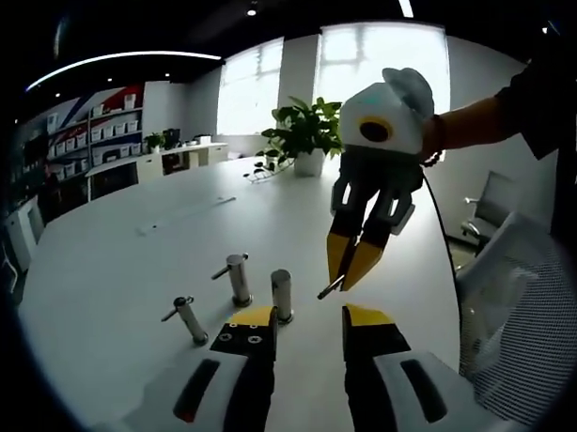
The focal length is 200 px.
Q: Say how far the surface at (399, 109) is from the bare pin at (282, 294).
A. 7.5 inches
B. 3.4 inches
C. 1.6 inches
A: A
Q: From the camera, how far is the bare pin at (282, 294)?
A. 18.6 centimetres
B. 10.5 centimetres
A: A
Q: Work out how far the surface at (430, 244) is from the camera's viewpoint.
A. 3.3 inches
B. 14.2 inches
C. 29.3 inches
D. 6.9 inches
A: B
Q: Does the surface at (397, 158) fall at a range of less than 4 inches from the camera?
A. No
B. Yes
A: A
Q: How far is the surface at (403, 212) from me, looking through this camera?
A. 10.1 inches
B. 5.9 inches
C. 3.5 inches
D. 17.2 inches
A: B
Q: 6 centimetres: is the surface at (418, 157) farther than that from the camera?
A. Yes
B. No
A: A
